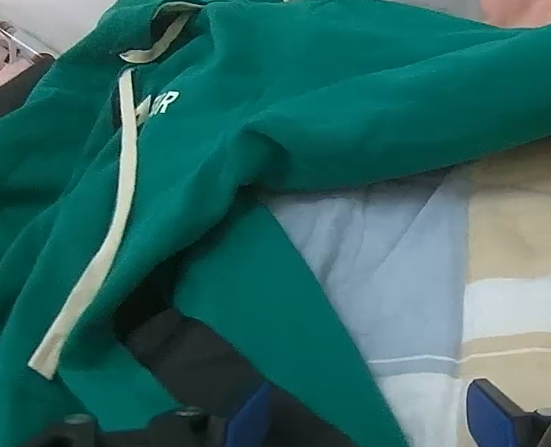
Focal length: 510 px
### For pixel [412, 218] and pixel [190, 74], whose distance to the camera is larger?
pixel [190, 74]

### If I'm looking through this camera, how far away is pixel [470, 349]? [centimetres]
17

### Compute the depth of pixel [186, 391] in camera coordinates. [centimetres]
19

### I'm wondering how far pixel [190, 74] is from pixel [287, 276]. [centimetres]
21

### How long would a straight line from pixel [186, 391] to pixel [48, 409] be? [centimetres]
8

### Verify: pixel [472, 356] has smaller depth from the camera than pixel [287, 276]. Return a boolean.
True

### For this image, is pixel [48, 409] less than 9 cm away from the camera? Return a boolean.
False

